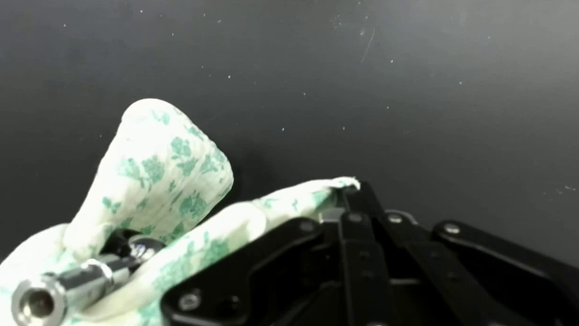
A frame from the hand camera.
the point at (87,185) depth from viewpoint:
299mm
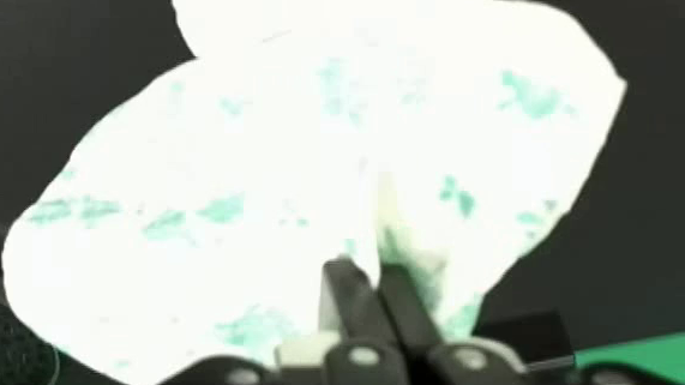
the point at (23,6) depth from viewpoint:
356mm
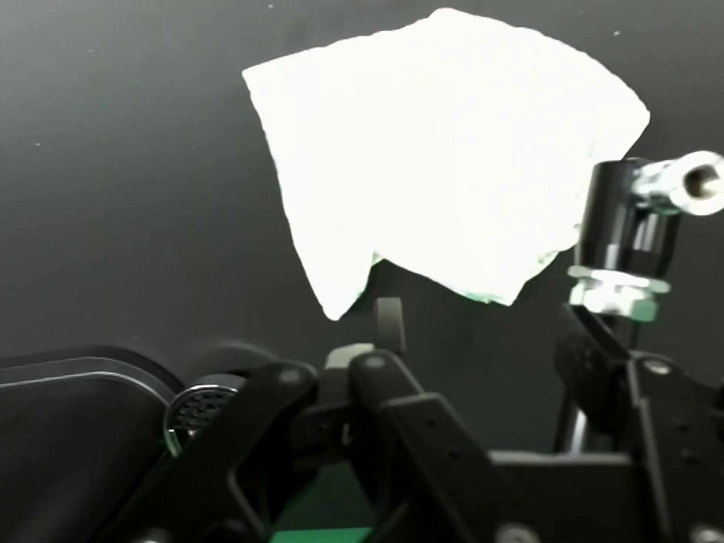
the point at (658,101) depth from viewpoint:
301mm
